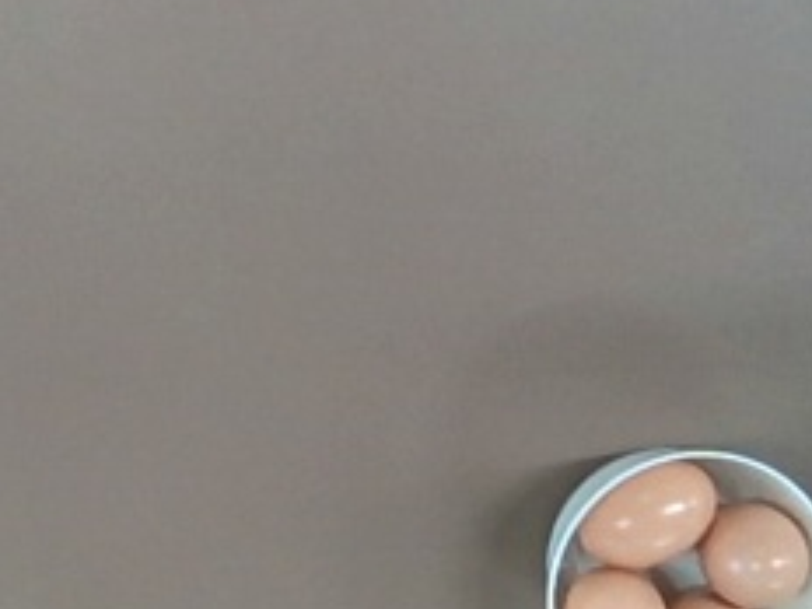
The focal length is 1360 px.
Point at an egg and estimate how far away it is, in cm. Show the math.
Pixel: (656, 516)
Opposite edges: (588, 548), (713, 485)
Apparent size = √((713 - 588)² + (548 - 485)²) = 140 px
Actual size ≈ 5.5 cm
Depth = focal length × actual size / apparent size = 1360 × 5.5 / 140 = 53.4 cm
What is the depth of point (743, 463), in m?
0.541
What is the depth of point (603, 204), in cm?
56.1
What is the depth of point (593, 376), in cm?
56.9
